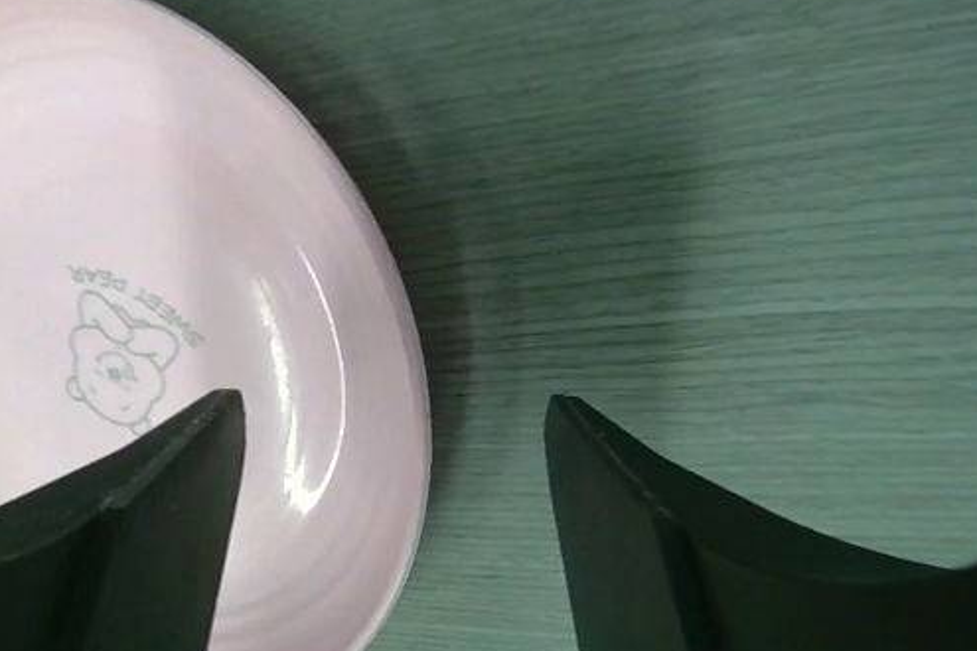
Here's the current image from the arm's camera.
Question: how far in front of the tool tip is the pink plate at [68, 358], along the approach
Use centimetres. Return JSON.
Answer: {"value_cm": 5.1}

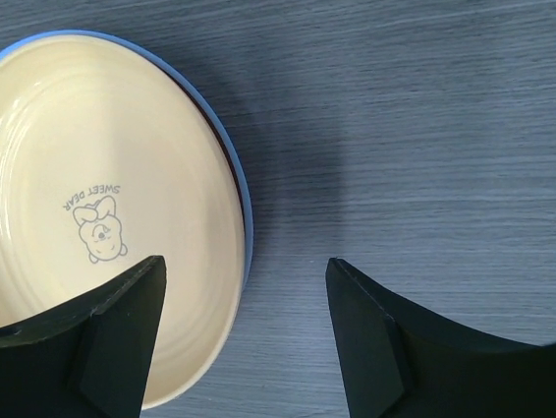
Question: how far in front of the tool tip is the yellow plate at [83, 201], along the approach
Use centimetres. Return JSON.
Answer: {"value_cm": 7.3}

